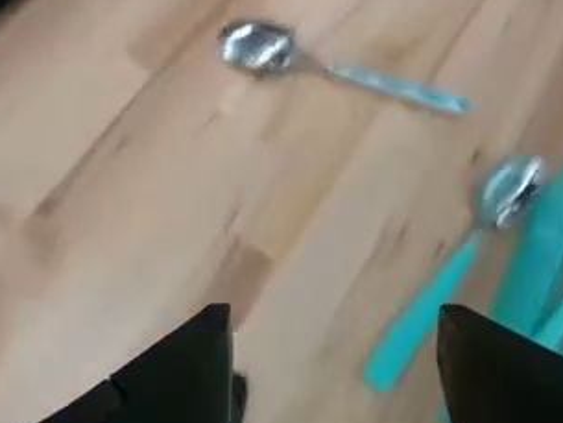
Measured from the camera, the point at x=152, y=72 is 0.373 metres away.
The estimated distance from the point at x=403, y=355 to the point at x=368, y=148 is 0.135 metres.
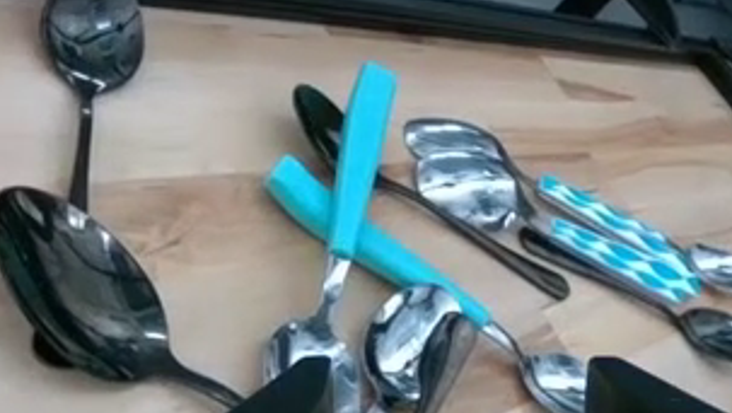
Measured from the camera, the point at x=49, y=3 is 0.302 metres away.
The estimated distance from the point at x=544, y=100 to the point at x=49, y=3 is 0.327 metres.
